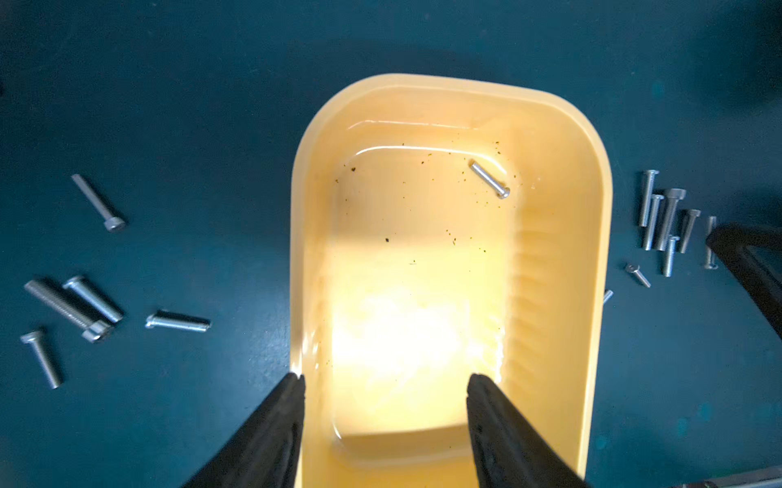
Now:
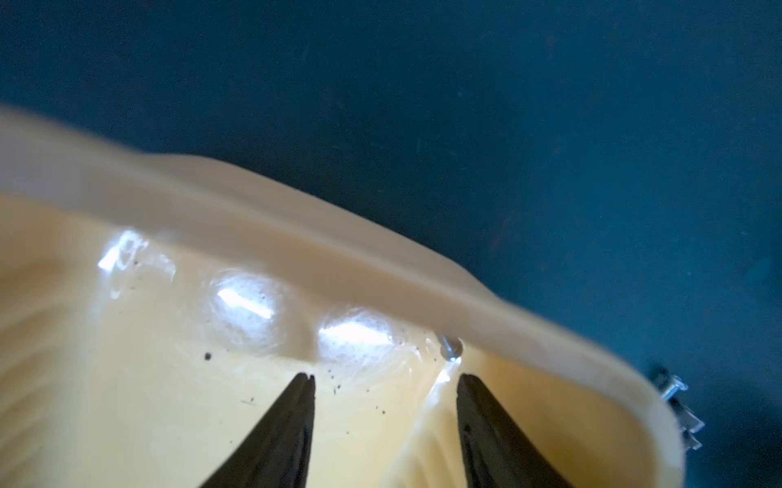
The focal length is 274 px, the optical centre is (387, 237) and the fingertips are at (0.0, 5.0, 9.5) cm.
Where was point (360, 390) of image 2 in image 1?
[466, 238]
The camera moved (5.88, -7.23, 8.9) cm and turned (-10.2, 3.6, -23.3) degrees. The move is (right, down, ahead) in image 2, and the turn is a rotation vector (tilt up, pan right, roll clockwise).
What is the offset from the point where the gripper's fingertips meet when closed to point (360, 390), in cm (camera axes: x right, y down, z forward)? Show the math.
Same point in image 1: (466, 238)
Lens distortion: small
With the camera's turn undone = (466, 238) rotated by (10.2, -3.6, 23.3) degrees = (451, 218)
Shift in y = 218 − 390 = -172 px
Pixels from centre = 218 − 237 = -19 px
Depth = (focal length × move down − pixels from centre × move ahead) ÷ shift = (274 × (-7.23) − (-19) × 8.9) ÷ (-172) = (-1981.02 − (-169.1)) ÷ (-172) = -1811.92 ÷ (-172) = 10.5 cm
Right of the camera ≈ -1.1 cm
Down from the camera ≈ 5.5 cm
Offset = (right, down, depth) − fingertips = (-1.1, 5.5, 10.5) − (0.0, 5.0, 9.5) = (-1.1, 0.5, 1.0) cm
Would closing now pinch that exact spot? maybe
